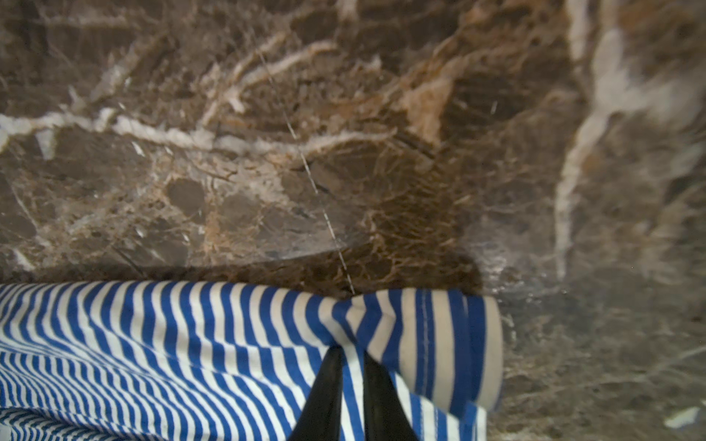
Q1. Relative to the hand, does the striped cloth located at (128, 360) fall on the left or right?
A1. The answer is left.

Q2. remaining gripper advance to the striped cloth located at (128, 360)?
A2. 0.020 meters or so.

